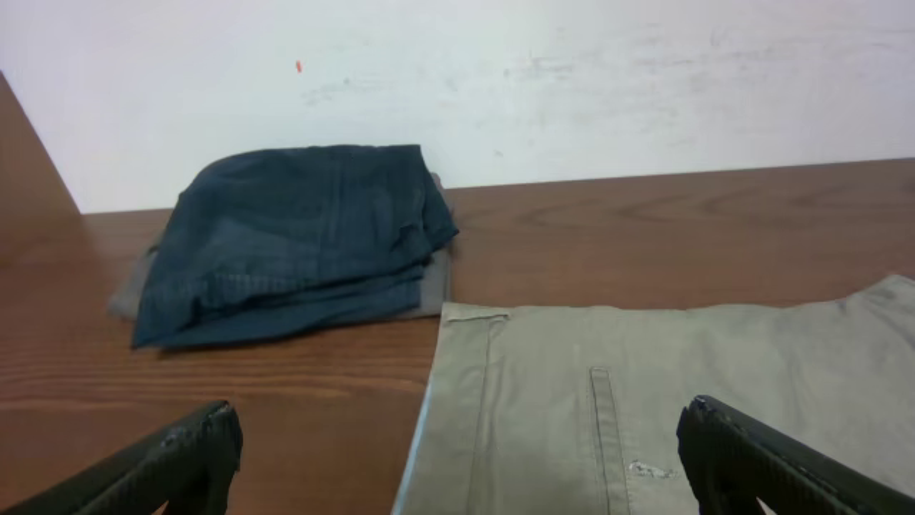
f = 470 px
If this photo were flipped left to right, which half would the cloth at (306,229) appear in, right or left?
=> right
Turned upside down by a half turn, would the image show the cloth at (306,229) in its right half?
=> yes
